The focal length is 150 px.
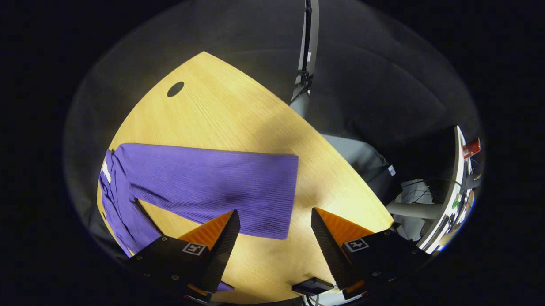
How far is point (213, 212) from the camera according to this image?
0.171 metres

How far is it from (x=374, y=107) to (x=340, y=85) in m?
0.211

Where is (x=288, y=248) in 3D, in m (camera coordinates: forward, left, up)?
(0.152, -0.022, -0.148)

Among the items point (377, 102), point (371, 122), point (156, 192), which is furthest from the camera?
point (371, 122)

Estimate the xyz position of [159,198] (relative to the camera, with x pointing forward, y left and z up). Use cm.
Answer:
(18.1, 20.3, -9.1)

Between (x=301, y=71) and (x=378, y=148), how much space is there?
30.44 inches

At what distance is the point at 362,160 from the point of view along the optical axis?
3.157ft

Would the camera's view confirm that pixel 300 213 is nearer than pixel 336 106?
Yes

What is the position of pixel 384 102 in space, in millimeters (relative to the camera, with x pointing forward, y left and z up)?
(455, -507, 266)

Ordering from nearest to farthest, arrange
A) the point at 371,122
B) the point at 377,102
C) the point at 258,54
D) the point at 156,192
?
the point at 156,192 < the point at 258,54 < the point at 377,102 < the point at 371,122

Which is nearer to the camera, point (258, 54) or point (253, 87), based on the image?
point (253, 87)

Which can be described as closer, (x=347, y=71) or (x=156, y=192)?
(x=156, y=192)

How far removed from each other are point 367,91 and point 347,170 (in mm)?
554

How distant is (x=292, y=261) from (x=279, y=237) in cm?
5.6

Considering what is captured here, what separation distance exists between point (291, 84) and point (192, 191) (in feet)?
2.213

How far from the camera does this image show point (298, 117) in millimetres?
203

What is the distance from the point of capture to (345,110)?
689mm

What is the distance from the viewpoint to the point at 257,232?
159 millimetres

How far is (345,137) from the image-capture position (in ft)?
3.207

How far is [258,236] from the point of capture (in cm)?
15.7

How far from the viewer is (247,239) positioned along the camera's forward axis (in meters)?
0.159

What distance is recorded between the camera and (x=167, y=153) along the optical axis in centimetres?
20.6

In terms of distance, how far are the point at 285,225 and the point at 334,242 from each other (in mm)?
96
